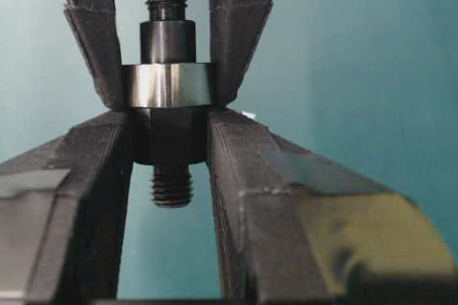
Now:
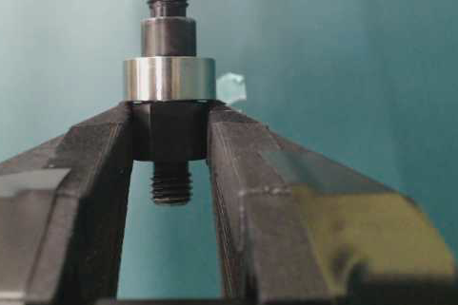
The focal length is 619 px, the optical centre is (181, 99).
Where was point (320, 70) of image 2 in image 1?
[330, 109]
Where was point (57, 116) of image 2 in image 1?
hidden
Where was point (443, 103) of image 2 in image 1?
[451, 142]
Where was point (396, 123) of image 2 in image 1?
[406, 161]
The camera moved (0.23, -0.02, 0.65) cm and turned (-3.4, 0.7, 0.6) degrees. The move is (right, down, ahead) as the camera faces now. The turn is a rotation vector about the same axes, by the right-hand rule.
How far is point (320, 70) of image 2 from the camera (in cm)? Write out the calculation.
Match in image 1: (330, 109)
Lens distortion: small
Without the rotation = (330, 109) rotated by (3.4, -0.7, -0.6) degrees = (322, 71)
Shift in x = 322 - 320 = 2 px, too small to triangulate
Depth by eye ≈ 25.2 cm
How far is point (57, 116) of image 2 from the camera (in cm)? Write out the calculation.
Match in image 1: hidden, so can't triangulate
Depth by eye ≈ 25.6 cm
